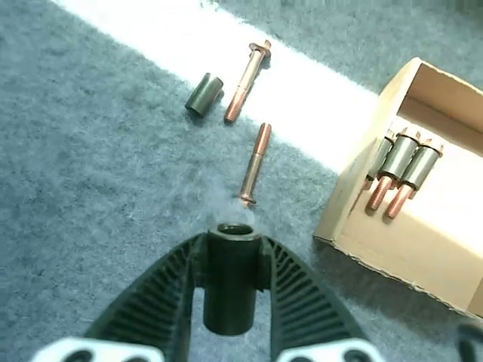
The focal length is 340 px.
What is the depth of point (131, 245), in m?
0.271
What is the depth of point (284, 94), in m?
0.293
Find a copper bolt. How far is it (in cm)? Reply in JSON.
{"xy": [260, 52], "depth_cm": 28.3}
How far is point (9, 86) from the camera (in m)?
0.277
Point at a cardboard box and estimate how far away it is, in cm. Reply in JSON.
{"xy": [430, 248], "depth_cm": 28.6}
